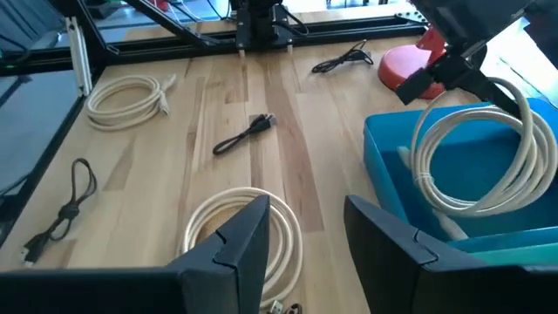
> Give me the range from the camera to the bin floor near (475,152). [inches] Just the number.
16.3
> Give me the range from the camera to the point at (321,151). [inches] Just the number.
17.1
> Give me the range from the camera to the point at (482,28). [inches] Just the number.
9.3
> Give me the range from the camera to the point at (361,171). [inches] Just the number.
16.0
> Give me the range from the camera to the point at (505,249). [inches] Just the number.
10.1
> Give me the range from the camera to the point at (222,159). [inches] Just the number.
17.0
